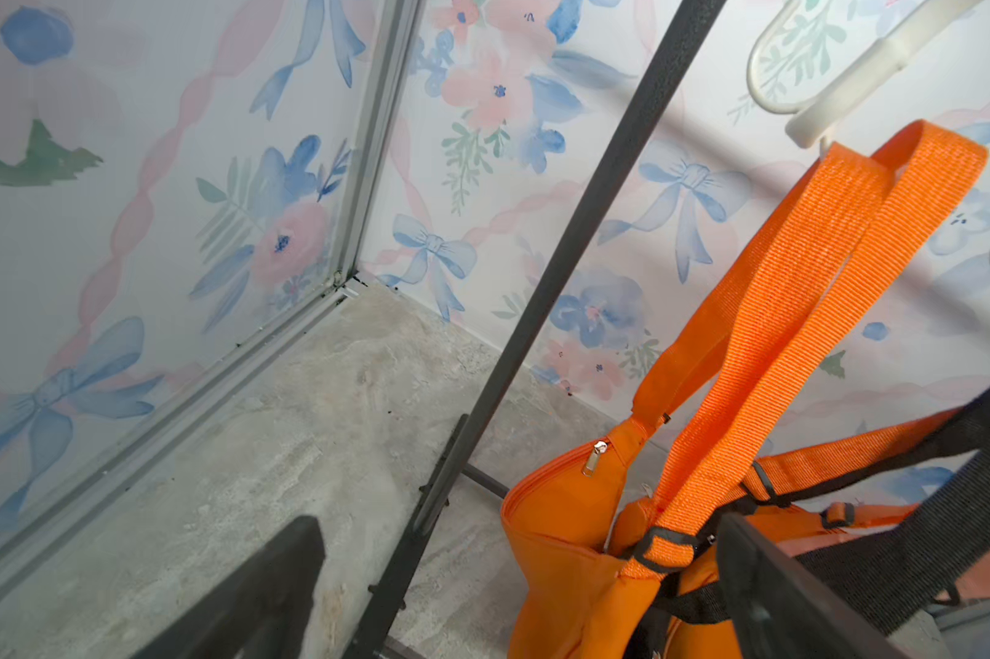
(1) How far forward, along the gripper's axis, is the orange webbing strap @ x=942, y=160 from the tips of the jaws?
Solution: 11.1cm.
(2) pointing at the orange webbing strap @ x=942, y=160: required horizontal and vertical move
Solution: 17.1cm right, then 5.9cm up.
